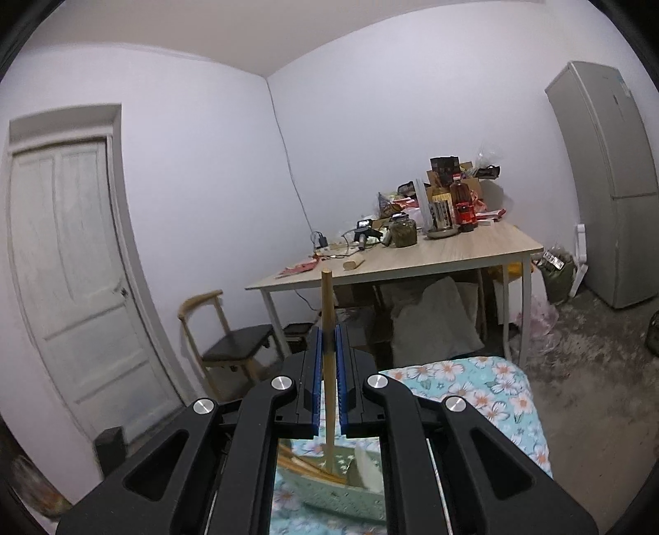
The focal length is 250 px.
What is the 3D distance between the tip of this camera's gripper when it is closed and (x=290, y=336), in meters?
1.770

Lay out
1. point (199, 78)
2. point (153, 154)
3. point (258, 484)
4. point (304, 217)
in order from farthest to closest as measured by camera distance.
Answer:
1. point (304, 217)
2. point (199, 78)
3. point (153, 154)
4. point (258, 484)

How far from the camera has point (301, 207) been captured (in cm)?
247.9

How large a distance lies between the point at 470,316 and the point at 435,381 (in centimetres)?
92.7

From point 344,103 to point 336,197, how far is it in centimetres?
92.0

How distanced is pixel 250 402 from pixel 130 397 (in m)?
1.768

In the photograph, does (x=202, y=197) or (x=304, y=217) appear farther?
(x=304, y=217)

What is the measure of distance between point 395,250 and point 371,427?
1070 mm

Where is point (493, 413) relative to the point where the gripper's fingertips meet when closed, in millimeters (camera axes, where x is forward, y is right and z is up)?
(224, 320, -236)

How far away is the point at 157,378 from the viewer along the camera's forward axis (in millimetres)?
1304

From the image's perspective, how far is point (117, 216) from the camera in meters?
1.146

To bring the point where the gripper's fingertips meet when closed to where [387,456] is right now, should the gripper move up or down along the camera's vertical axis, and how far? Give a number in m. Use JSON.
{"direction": "down", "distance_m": 0.019}

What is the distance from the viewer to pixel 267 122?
7.160 feet

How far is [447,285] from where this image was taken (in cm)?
130.1

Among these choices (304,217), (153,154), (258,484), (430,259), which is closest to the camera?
(258,484)

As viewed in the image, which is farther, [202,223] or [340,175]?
[340,175]

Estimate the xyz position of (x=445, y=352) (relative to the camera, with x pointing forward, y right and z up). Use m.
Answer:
(1.281, 0.676, -0.461)

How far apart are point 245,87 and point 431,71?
1753mm

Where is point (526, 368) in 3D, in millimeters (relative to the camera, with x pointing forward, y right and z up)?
(937, 1034, -498)

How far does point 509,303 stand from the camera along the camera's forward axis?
1.233 m

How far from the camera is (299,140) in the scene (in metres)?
2.274

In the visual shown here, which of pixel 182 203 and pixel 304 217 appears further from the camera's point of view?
pixel 304 217

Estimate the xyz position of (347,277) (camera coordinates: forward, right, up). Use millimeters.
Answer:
(901, 75, -21)

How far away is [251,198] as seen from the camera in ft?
6.309

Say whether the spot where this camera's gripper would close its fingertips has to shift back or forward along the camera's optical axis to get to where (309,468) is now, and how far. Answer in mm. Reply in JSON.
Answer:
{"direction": "forward", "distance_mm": 123}

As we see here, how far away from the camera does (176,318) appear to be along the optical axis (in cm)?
127.6

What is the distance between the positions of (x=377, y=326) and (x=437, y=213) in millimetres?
655
